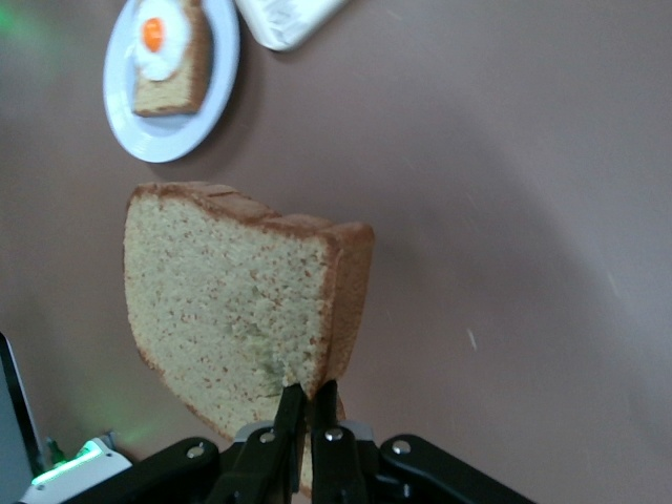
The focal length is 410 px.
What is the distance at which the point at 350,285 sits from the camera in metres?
0.139

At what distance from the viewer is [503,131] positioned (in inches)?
12.56

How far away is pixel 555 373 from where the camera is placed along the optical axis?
0.303 metres

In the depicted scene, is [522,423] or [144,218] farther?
[522,423]

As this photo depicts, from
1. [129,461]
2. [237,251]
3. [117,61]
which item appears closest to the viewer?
[237,251]

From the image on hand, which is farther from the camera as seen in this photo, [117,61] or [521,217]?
[117,61]

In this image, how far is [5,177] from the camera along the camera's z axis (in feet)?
2.284

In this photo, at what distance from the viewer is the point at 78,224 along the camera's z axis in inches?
23.44

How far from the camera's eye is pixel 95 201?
576 millimetres

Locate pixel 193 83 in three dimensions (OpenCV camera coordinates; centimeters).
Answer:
(-15.3, -18.1, 42.8)

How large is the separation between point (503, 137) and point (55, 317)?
0.676 metres

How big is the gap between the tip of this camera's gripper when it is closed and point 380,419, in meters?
0.231

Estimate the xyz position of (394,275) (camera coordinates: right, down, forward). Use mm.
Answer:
(50, 20, 363)

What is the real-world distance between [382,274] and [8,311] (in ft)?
2.279

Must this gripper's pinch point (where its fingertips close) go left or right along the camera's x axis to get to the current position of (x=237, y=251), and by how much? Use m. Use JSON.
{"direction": "left", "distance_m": 0.027}

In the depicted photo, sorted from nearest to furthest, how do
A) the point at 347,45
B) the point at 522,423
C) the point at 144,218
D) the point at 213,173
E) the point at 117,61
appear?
the point at 144,218 → the point at 522,423 → the point at 347,45 → the point at 213,173 → the point at 117,61

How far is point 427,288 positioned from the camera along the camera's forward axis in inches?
13.72

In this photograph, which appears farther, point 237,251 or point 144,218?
point 144,218

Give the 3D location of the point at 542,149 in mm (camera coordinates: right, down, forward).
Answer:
(155, -79, 306)

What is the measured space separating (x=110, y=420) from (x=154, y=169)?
0.354m

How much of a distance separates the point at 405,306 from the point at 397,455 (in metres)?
0.256

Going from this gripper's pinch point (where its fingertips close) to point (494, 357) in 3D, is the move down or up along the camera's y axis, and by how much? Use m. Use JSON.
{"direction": "down", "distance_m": 0.023}

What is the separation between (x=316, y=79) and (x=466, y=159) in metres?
0.173

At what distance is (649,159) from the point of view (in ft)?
0.902

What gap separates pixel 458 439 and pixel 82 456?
517mm

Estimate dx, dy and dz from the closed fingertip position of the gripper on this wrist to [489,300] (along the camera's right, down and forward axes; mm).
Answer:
(132, -22, 161)

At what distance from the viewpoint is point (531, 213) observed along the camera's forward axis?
31.0cm
